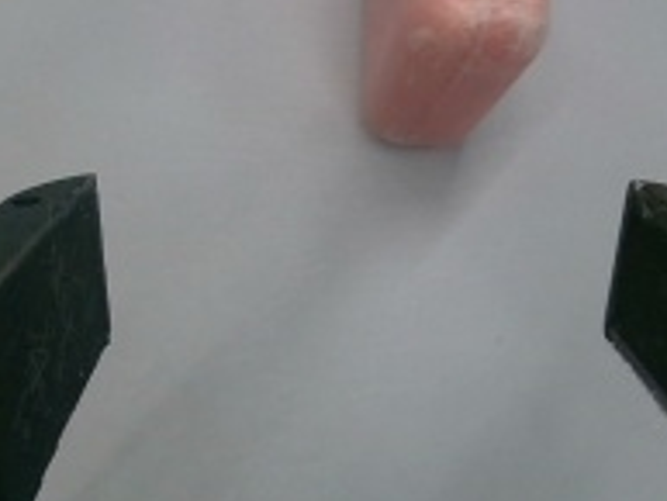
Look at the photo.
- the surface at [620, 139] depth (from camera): 20.6 cm
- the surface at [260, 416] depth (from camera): 16.7 cm
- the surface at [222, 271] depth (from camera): 17.6 cm
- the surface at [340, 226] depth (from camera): 18.4 cm
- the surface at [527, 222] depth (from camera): 19.3 cm
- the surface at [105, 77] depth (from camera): 18.5 cm
